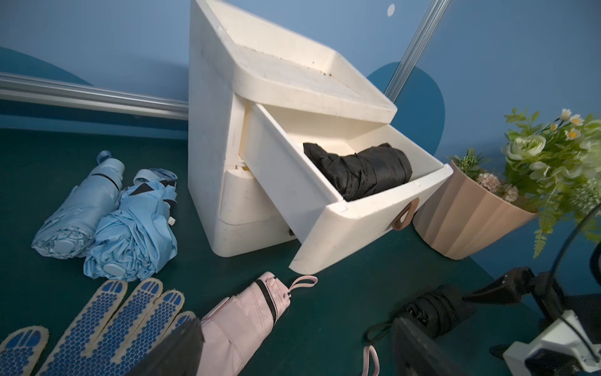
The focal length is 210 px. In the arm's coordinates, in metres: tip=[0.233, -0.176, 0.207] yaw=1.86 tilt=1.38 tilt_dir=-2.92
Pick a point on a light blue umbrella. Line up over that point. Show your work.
Light blue umbrella: pixel (63, 239)
Spot straight below the gripper: below the picture
Offset right in the picture ≈ -0.222 m
Offset up in the picture ≈ 0.117 m
Picture right, in the arm's axes = (cos(yaw), sin(yaw)) = (cos(1.86), sin(1.86)) = (-0.285, 0.958)
Picture up, in the arm's axes = (-sin(yaw), cos(yaw)) = (-0.958, -0.285)
Move = offset right × picture right + offset up × picture up = -0.222 × (-0.285, 0.958) + 0.117 × (-0.958, -0.285) = (-0.049, -0.246) m
Target = tip + move = (0.233, -0.176) + (-0.049, -0.246) = (0.184, -0.422) m
Distance to move = √((-0.049)² + (-0.246)²) = 0.251 m
Already lined up (within 0.02 m)? 0.251 ≥ 0.02, so no
